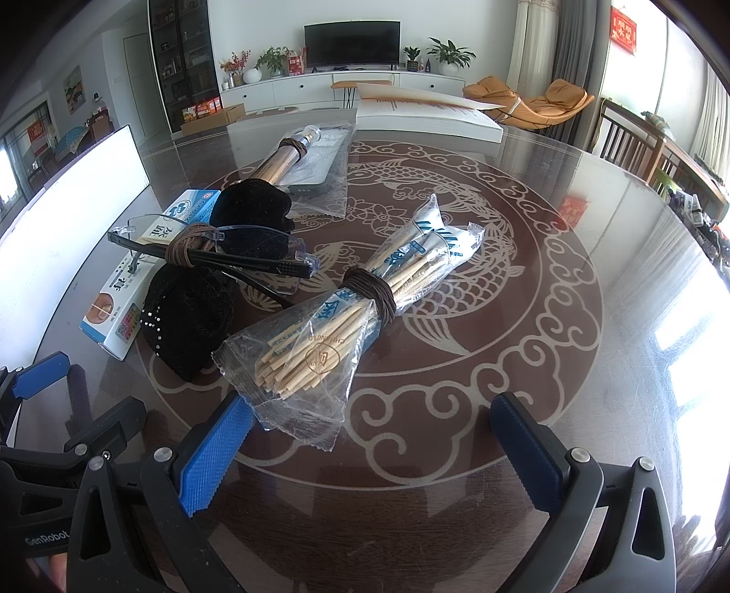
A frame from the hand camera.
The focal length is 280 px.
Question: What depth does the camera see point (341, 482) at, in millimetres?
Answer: 96

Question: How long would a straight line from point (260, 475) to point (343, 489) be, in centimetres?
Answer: 3.5

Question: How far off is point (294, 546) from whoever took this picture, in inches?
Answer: 3.1

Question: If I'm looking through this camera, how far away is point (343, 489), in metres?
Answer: 0.095

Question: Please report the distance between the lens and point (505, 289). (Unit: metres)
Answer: 0.155

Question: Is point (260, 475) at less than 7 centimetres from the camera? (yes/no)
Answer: no

